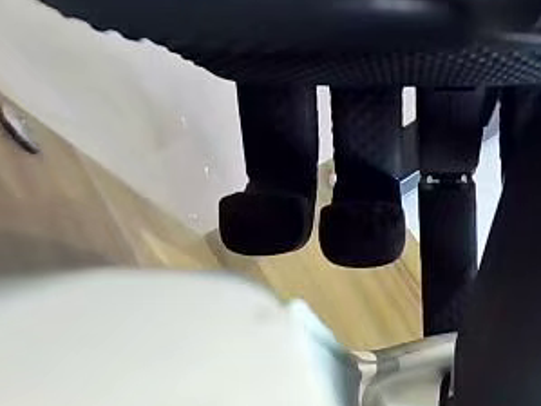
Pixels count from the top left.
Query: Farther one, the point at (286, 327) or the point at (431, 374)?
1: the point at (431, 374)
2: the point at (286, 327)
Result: 2
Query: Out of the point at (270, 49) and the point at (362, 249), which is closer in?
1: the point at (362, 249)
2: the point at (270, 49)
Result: 2
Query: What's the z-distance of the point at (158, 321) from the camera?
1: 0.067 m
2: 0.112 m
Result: 2
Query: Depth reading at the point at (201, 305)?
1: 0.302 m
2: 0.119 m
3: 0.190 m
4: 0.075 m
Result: 2
